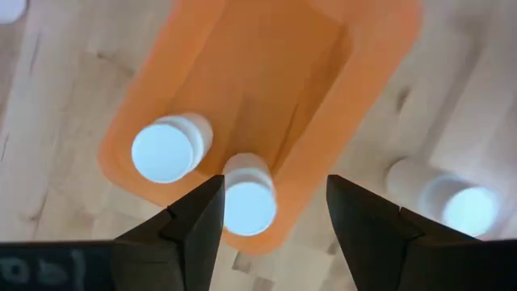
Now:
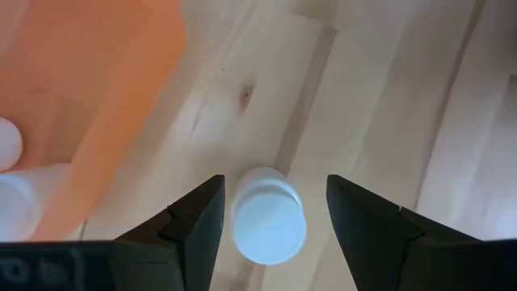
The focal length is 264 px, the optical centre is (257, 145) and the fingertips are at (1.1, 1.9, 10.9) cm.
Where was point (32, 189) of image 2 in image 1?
[271, 181]
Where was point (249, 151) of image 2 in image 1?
[398, 146]
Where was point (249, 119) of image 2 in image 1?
[402, 119]
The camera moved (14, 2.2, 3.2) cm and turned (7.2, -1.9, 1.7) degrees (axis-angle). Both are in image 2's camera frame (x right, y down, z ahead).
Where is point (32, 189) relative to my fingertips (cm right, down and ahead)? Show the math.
In image 1: (271, 181)
Lens distortion: small
Without the rotation = (271, 181) rotated by (-7.2, 1.9, -1.7) degrees = (282, 215)
Parallax in x = 282 - 32 = 250 px
Pixels from centre = 282 - 257 = 25 px
Depth = (focal length * move right - pixels from centre * move ahead) / parallax = (264 * 14 - 25 * 3.2) / 250 = (3696 - 80) / 250 = 3616 / 250 = 14.5 cm
Right of the camera ~ -12.5 cm
Down from the camera ~ 2.5 cm
From the fingertips = (right, down, depth) - fingertips = (-12.5, 2.5, 14.5) - (1.1, 1.9, 10.9) = (-13.6, 0.6, 3.6) cm
Between the fingers? no
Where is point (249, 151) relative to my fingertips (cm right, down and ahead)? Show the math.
In image 1: (398, 146)
Lens distortion: small
Without the rotation = (398, 146) rotated by (-7.2, 1.9, -1.7) degrees = (411, 175)
Parallax in x = 411 - 249 = 162 px
Pixels from centre = 411 - 257 = 154 px
Depth = (focal length * move right - pixels from centre * move ahead) / parallax = (264 * 14 - 154 * 3.2) / 162 = (3696 - 492.8) / 162 = 3203.2 / 162 = 19.8 cm
Right of the camera = (x - centre x) * depth / focal length = (249 - 257) * 19.8 / 264 = -0.6 cm
Down from the camera = (y - centre y) * depth / focal length = (151 - 145) * 19.8 / 264 = 0.5 cm
From the fingertips = (right, down, depth) - fingertips = (-0.6, 0.5, 19.8) - (1.1, 1.9, 10.9) = (-1.7, -1.4, 8.9) cm
Between the fingers? no
